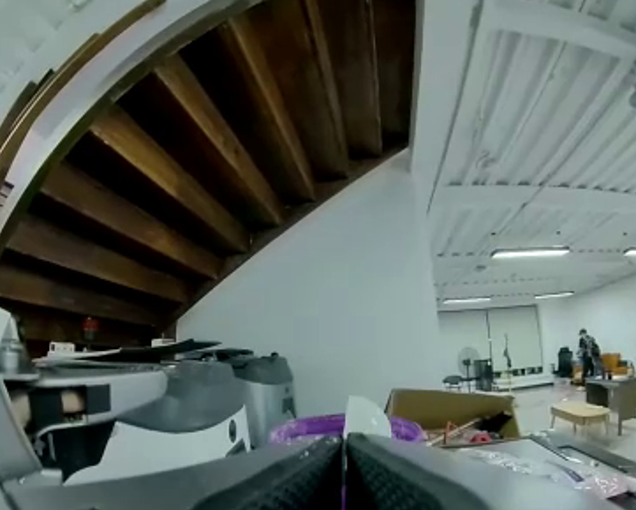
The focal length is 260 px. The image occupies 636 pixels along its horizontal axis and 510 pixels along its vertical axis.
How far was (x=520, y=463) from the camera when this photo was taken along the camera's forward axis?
23.1 cm

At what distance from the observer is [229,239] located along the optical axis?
5.123ft

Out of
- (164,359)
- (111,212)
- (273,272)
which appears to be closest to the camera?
(164,359)

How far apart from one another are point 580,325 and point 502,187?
3.587 metres

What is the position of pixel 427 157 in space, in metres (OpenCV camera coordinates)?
(0.729, -0.687, 1.729)

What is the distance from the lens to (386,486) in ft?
0.212

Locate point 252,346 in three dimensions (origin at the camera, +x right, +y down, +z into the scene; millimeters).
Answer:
(-421, 565, 1593)

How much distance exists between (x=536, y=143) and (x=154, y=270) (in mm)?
2870

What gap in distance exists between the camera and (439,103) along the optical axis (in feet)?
4.336

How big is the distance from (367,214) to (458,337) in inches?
137.23

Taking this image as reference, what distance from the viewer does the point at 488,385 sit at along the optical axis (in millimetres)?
3635

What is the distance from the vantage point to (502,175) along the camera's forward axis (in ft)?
6.942

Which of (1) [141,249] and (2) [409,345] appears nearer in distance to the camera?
(1) [141,249]

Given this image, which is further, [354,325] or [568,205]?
[568,205]

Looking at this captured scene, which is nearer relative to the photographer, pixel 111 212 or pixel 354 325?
pixel 111 212

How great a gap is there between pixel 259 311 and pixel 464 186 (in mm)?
2127

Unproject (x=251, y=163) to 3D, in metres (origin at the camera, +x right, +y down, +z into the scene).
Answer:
(-0.344, -0.474, 1.368)

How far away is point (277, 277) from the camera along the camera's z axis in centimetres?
170.4

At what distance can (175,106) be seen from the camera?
0.879 meters

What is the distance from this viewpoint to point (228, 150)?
3.803ft

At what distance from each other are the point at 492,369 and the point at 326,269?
401.6 cm

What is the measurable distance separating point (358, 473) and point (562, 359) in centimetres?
554.5

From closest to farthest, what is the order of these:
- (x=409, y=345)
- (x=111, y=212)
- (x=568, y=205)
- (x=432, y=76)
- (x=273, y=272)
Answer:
(x=111, y=212)
(x=432, y=76)
(x=409, y=345)
(x=273, y=272)
(x=568, y=205)
